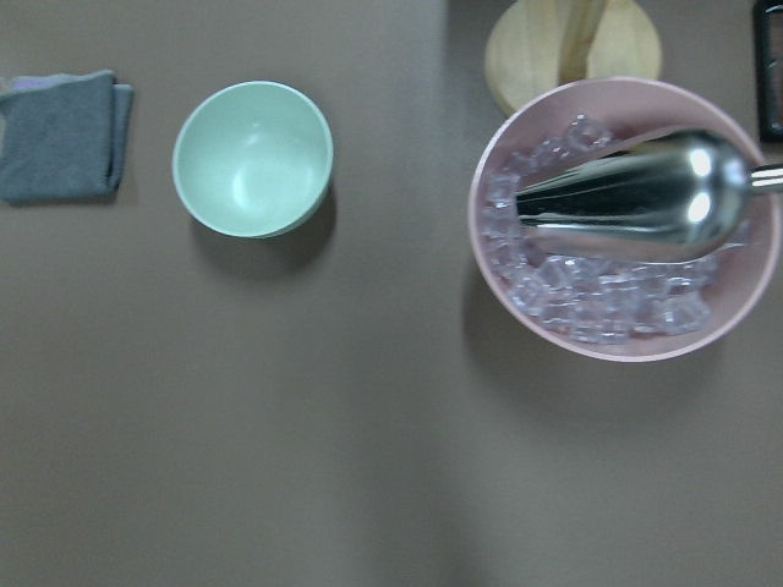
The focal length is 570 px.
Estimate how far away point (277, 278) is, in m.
0.49
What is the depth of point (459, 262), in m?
0.48
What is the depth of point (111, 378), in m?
0.50
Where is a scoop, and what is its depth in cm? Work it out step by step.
Position in the image: (664, 195)
Opposite edges: (636, 138), (669, 262)
Size in the image = √((669 − 636)² + (262 − 138)²) = 128 px
True size ≈ 8.5 cm
Distance from the camera = focal length × true size ÷ size in the image = 570 × 8.5 ÷ 128 = 37.9 cm
